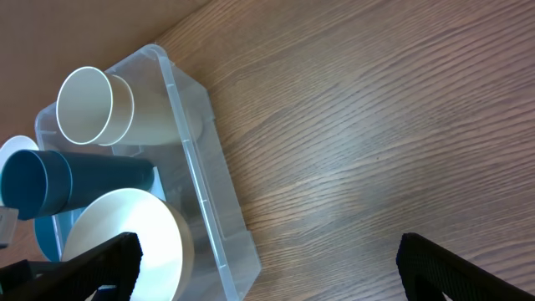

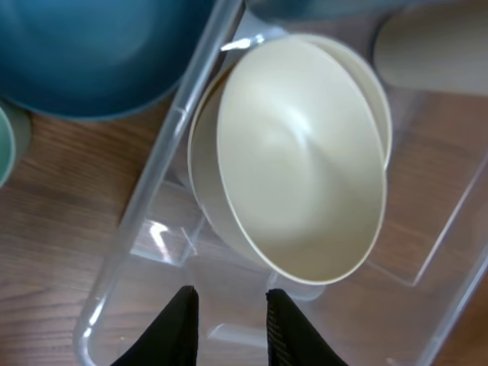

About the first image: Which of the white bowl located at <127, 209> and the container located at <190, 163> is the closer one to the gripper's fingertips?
The container.
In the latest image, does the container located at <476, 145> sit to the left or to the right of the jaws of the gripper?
Right.
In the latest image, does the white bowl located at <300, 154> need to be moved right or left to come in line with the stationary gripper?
Left.
